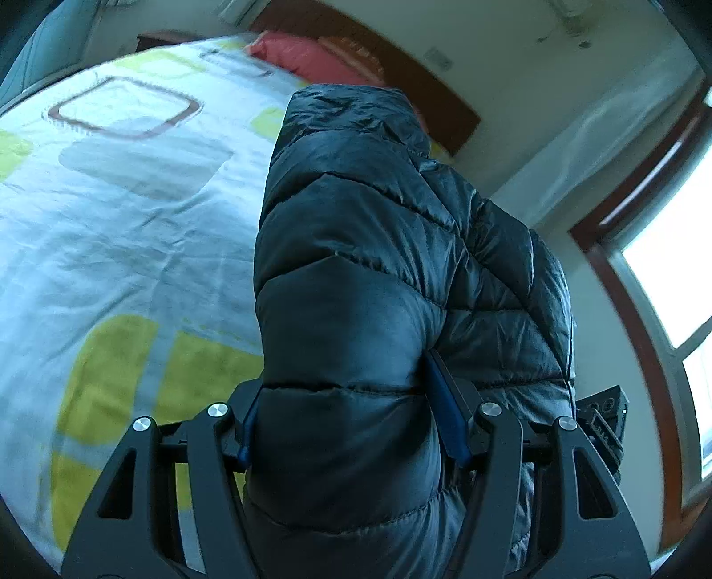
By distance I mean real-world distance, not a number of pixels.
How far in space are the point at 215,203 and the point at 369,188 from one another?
19.8 centimetres

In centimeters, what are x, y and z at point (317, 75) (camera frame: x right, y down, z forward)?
(-14.8, -80.4, 78.8)

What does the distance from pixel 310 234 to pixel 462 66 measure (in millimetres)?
1813

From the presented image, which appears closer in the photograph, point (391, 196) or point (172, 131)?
point (391, 196)

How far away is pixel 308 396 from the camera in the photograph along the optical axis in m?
0.076

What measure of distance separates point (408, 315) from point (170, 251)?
0.187 meters

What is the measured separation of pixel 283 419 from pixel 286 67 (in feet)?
3.654

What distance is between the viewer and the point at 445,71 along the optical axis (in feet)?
3.868

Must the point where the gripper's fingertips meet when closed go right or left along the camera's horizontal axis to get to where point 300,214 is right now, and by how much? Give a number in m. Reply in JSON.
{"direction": "left", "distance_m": 0.021}

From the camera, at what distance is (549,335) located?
138 millimetres

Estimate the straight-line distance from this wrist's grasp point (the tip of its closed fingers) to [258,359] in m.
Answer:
0.095

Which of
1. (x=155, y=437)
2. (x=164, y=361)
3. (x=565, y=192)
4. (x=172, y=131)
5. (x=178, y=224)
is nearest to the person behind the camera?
(x=155, y=437)

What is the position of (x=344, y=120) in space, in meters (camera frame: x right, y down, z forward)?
(-0.007, -0.096, 0.135)

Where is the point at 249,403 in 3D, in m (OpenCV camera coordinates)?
(-0.034, 0.037, 0.078)

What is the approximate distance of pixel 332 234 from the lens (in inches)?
3.74

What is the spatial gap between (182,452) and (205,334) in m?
0.128

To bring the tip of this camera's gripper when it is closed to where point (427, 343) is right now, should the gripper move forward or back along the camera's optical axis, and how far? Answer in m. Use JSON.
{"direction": "back", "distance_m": 0.023}

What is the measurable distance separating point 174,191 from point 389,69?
1.485 m

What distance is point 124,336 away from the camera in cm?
12.5

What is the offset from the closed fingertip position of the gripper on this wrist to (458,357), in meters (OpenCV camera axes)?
(0.050, -0.002, -0.006)

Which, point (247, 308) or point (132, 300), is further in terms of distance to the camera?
point (247, 308)

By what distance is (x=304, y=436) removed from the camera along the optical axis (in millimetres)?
71

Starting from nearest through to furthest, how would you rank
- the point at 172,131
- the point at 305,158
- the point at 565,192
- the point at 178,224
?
the point at 305,158 → the point at 178,224 → the point at 172,131 → the point at 565,192

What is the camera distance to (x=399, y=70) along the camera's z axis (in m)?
1.136

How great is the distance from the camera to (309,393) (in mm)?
76

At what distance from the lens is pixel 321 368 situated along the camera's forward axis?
79 millimetres

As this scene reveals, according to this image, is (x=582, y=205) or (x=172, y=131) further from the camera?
(x=582, y=205)
